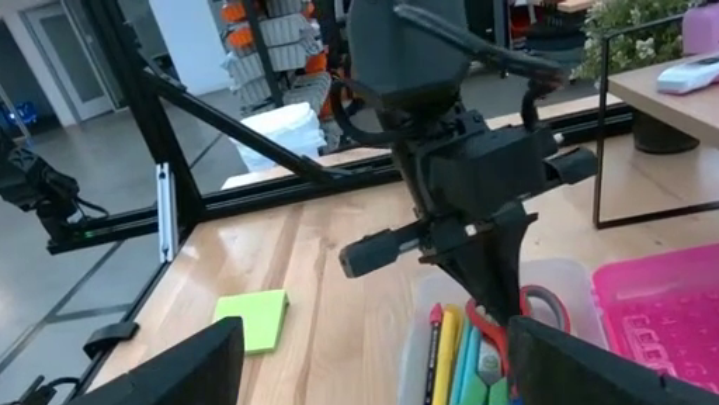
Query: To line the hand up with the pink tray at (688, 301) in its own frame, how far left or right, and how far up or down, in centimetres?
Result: right by 26.1 and down by 9.8
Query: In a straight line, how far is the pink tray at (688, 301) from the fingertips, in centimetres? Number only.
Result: 35.0
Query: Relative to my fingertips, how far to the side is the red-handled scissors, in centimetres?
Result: right by 11.2
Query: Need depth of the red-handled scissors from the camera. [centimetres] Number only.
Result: 34.3
